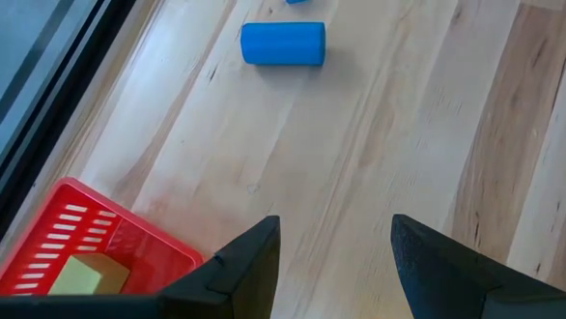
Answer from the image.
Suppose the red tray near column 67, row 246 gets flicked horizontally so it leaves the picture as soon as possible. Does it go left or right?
left

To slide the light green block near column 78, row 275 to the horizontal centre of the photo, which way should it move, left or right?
right

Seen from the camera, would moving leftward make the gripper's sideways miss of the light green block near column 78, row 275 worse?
no

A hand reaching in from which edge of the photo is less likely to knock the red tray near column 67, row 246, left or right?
right

